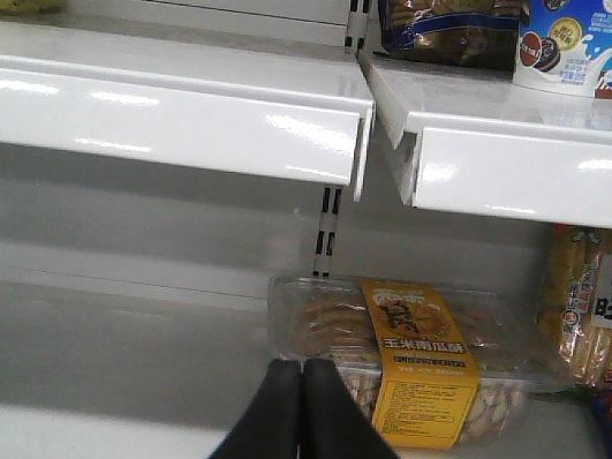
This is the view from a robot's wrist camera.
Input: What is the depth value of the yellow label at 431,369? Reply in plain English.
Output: Roughly 426 millimeters.
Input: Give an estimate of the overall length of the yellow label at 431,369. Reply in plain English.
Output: Estimated 149 millimeters.
